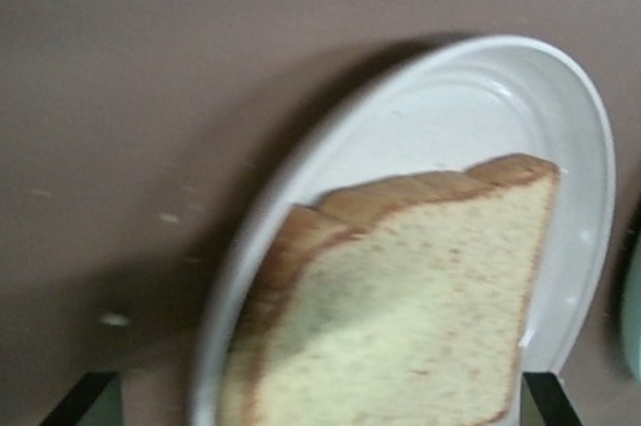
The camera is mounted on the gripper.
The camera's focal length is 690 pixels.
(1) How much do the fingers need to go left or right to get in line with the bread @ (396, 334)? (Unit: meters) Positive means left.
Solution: -0.020
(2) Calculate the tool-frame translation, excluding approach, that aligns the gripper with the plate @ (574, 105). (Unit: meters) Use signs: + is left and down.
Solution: -0.092, -0.061
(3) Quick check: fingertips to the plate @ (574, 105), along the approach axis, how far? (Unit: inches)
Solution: 4.5
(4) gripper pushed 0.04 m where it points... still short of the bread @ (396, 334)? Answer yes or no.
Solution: Yes
